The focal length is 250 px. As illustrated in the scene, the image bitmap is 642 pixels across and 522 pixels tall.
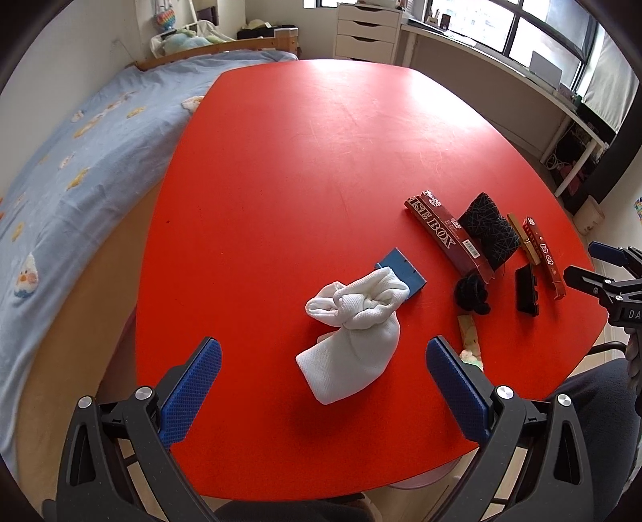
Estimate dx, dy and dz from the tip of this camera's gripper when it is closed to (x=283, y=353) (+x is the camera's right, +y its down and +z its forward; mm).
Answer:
(-24, 13, 8)

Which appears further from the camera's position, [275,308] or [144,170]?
[144,170]

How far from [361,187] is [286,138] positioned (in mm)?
110

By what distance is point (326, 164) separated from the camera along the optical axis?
22.2 centimetres

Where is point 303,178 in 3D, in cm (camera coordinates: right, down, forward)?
(-1.8, -8.4, 21.1)

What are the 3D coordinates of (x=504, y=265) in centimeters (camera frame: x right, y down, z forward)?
(16.2, -0.6, 17.9)

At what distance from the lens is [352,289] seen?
11.9 centimetres

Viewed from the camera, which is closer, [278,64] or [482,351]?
[482,351]

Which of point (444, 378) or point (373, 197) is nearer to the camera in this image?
point (444, 378)

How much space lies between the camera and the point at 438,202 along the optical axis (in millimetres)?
186

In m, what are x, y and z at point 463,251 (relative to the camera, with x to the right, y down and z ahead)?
(0.105, -0.016, 0.164)

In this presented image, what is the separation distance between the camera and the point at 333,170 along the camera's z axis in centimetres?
21.8

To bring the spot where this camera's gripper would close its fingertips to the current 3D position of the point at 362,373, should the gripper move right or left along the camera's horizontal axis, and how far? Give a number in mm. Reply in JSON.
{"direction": "right", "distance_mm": 19}

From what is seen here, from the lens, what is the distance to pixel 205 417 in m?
0.12

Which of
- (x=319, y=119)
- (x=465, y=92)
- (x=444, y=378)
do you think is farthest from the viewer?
(x=465, y=92)

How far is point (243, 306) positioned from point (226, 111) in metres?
0.31

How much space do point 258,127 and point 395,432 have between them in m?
0.33

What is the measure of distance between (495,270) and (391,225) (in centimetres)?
9.4

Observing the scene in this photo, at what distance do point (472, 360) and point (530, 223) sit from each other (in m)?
0.18

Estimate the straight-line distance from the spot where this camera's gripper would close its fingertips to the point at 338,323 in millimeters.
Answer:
15

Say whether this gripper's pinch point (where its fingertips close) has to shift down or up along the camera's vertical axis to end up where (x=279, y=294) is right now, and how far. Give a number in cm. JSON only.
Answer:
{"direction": "up", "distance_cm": 2.0}

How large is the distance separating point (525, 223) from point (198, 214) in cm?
32.4

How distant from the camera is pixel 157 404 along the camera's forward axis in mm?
61

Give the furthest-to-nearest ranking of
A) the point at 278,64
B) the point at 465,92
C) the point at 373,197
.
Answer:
the point at 465,92, the point at 278,64, the point at 373,197

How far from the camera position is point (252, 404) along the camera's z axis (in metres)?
0.12

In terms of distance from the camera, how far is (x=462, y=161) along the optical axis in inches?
9.82

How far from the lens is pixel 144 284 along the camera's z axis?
0.15m
